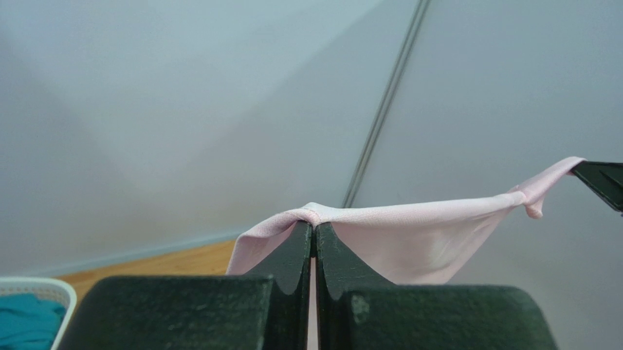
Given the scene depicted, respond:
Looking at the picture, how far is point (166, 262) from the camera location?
83.3 centimetres

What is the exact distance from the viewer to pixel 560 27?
0.71m

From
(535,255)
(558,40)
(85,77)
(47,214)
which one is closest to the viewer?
(85,77)

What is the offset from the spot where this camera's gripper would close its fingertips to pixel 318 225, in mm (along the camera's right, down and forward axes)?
(2, 0, -24)

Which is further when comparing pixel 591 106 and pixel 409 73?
pixel 409 73

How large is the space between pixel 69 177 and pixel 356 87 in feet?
2.59

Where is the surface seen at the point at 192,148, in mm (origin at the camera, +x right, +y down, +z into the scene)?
(-308, -75, 783)

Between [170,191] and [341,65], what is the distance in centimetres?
59.1

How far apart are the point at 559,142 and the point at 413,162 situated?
402 millimetres

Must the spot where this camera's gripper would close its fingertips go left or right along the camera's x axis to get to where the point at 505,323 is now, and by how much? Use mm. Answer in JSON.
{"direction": "right", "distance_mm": 19}

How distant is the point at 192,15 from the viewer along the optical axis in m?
0.63

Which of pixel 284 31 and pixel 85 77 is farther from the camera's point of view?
pixel 284 31

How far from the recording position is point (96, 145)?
25.79 inches

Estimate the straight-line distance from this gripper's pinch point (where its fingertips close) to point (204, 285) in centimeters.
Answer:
11.7

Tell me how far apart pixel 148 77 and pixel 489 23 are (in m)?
0.84

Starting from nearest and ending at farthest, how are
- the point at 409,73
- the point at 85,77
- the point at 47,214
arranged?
the point at 85,77 → the point at 47,214 → the point at 409,73

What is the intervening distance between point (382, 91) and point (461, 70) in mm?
267

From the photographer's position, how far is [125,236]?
79.6cm

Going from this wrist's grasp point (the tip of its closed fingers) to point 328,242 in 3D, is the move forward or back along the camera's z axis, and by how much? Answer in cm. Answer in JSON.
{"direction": "back", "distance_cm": 4.6}

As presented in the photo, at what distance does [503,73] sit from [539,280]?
0.53 metres

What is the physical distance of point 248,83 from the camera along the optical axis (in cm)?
78.5

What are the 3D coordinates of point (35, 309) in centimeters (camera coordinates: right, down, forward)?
(-49.8, 23.3, 55.5)

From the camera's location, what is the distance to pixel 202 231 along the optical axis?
0.94 m

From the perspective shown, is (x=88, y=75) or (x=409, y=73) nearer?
(x=88, y=75)

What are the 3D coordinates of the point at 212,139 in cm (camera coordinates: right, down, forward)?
(-26.3, -9.9, 80.5)

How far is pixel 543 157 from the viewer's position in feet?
2.47

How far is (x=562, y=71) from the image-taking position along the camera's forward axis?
0.71 m
